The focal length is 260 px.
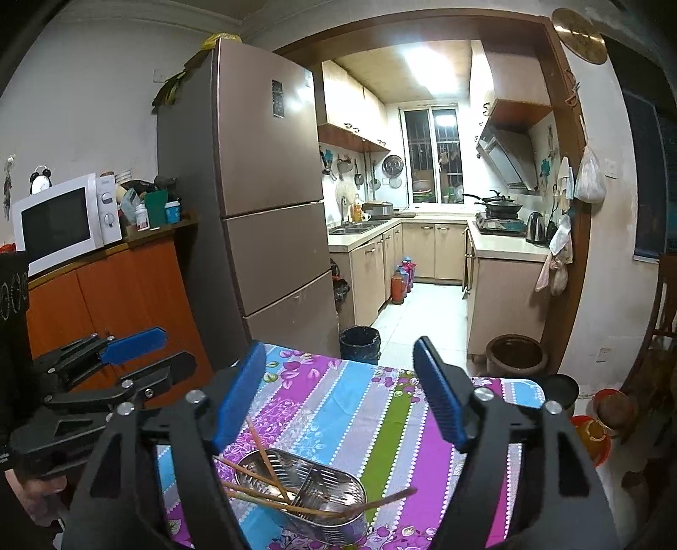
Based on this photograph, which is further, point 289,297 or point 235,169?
point 289,297

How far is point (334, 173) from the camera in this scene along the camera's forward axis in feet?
8.185

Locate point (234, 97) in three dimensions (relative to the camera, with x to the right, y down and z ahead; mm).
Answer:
(-357, -619, 669)

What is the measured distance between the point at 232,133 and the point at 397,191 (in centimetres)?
279.7

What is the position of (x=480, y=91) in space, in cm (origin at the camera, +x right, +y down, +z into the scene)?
(107.3, -144.1, 137.2)

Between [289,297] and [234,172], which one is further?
[289,297]

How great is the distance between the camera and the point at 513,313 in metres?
1.316

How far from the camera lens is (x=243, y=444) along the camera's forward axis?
1.299 feet

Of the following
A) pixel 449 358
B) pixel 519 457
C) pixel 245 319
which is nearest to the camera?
pixel 519 457

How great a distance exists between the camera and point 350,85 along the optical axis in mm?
1886

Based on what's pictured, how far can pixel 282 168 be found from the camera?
929 mm

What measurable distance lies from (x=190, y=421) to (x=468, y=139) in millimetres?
3547

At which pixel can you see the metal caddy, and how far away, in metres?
[305,495], 0.229 metres

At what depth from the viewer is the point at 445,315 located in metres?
2.248

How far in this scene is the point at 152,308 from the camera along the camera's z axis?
75.7 centimetres

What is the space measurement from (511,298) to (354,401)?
4.168ft

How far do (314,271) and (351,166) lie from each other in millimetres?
2110

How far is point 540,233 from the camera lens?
4.285 feet

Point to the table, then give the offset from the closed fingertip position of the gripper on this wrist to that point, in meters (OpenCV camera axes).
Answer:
(381, 406), offset (0.083, 0.219, 0.346)
